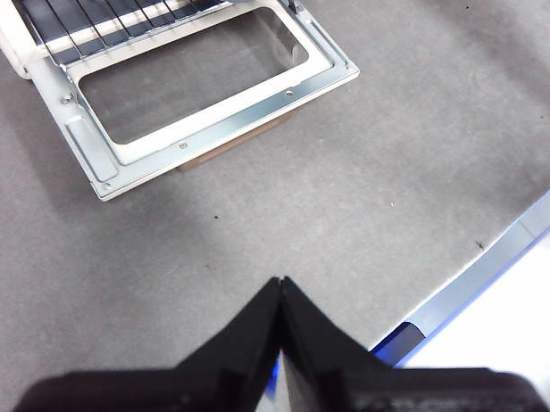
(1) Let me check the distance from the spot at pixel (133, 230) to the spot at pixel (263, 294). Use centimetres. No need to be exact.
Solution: 30
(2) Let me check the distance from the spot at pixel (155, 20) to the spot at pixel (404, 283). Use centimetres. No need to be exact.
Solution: 37
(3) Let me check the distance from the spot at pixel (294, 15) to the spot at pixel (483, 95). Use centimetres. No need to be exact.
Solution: 25
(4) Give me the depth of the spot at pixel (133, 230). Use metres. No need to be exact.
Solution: 0.38
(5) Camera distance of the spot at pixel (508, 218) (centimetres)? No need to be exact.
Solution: 44
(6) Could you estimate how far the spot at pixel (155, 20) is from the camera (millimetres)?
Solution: 430
